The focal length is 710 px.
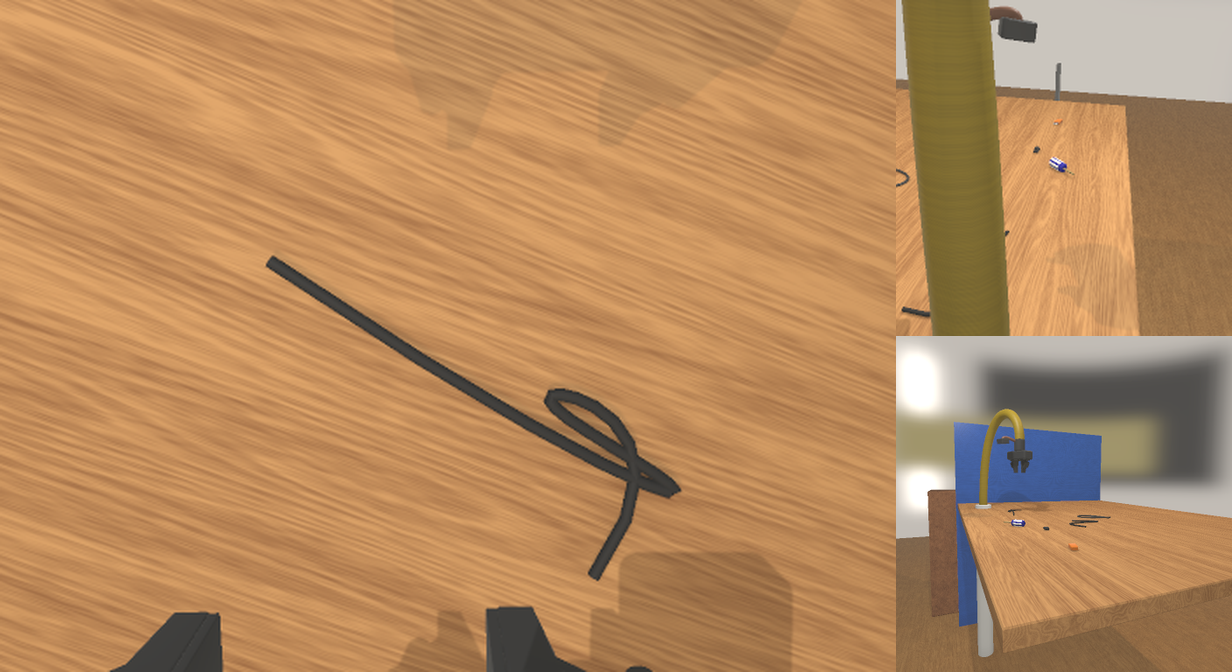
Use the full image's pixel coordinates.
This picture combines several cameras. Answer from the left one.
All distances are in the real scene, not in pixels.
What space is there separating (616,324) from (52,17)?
28.7 centimetres

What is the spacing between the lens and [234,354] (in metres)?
0.329

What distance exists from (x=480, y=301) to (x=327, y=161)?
0.309ft

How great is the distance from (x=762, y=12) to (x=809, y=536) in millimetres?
249

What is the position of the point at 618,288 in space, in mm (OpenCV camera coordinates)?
(80, -23, 331)

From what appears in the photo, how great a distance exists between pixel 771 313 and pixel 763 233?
0.038 m

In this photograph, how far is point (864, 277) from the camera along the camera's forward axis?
33.4cm

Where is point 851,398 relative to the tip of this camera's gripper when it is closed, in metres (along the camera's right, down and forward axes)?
(0.213, -0.033, 0.203)

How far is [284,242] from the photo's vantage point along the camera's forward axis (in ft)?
1.061

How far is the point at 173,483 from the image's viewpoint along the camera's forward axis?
33.6cm

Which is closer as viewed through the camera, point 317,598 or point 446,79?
point 446,79

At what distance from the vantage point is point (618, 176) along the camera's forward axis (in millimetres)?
324

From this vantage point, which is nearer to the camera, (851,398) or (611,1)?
(611,1)

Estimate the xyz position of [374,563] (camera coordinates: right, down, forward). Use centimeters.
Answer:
(-3.6, 11.1, 34.4)

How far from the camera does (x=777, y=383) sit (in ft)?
1.112

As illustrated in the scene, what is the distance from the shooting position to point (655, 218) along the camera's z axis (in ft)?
1.073

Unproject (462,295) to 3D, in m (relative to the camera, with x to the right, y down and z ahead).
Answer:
(0.007, -0.019, 0.329)

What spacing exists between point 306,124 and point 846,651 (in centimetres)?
37.0

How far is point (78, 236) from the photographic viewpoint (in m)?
0.321

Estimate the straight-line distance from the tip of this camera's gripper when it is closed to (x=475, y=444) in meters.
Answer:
0.203

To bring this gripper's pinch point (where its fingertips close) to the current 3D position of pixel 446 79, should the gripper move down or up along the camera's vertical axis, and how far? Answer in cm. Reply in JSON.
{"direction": "up", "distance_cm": 17.8}

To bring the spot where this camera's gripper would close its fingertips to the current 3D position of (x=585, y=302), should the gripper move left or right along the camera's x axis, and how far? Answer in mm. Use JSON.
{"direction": "right", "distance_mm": 83}

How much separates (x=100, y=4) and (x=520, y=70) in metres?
0.186

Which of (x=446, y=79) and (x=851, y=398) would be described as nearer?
(x=446, y=79)

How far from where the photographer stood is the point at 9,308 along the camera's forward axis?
12.74 inches
